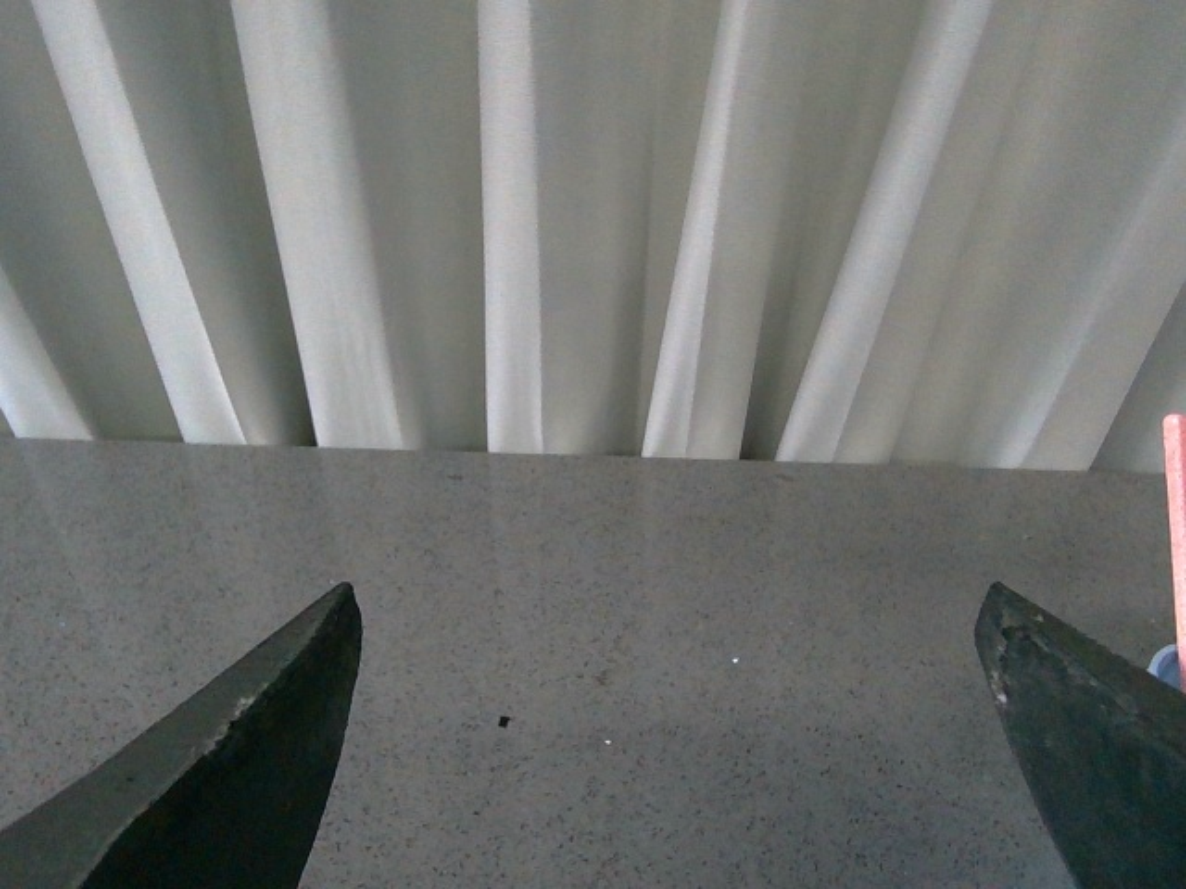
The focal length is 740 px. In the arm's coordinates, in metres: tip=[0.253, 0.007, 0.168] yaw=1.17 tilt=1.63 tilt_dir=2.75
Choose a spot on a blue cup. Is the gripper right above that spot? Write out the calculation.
Blue cup: pixel (1166, 660)
Going straight down, the gripper lands: below the picture
Offset right in the picture ≈ 0.263 m
Offset up in the picture ≈ 0.181 m
Picture right, in the arm's axes = (cos(yaw), sin(yaw)) = (cos(1.17), sin(1.17)) = (0.390, 0.921)
Picture up, in the arm's axes = (-sin(yaw), cos(yaw)) = (-0.921, 0.390)
Move = offset right * picture right + offset up * picture up = 0.263 * (0.390, 0.921) + 0.181 * (-0.921, 0.390) = (-0.064, 0.313) m
New position = tip + move = (0.253, 0.007) + (-0.064, 0.313) = (0.189, 0.320) m
Length of the move = sqrt((-0.064)^2 + 0.313^2) = 0.319 m
Lined up (within 0.02 m)? 0.319 >= 0.02, so no
